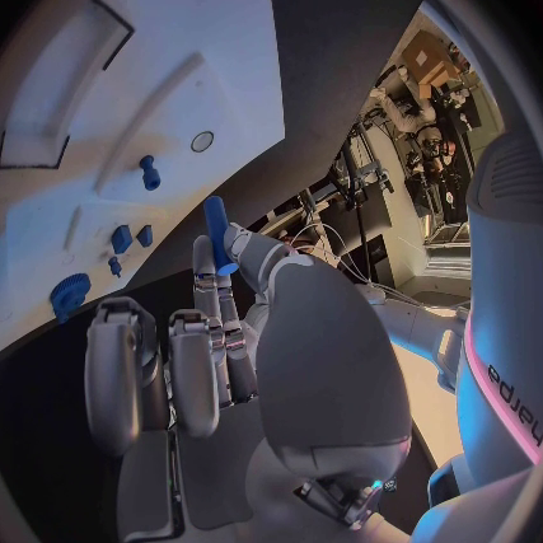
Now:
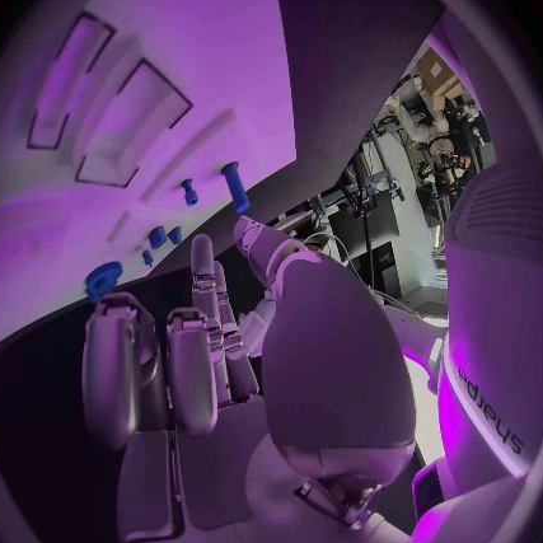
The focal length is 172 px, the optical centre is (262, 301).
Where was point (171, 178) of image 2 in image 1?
[124, 155]
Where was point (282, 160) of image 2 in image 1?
[270, 139]
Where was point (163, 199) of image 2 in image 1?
[118, 185]
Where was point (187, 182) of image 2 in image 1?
[147, 160]
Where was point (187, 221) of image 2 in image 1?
[159, 218]
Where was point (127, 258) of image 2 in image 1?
[93, 268]
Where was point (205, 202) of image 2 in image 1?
[178, 192]
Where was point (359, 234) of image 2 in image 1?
[353, 226]
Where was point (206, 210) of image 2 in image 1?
[180, 202]
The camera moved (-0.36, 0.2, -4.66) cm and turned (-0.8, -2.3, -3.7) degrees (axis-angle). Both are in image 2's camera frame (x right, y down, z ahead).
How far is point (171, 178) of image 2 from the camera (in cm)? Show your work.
Match in image 1: (124, 155)
Lens distortion: too large to triangulate
Estimated depth ≈ 12.9 cm
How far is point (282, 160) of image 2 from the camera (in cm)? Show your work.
Match in image 1: (270, 139)
Lens distortion: too large to triangulate
Estimated depth ≈ 22.6 cm
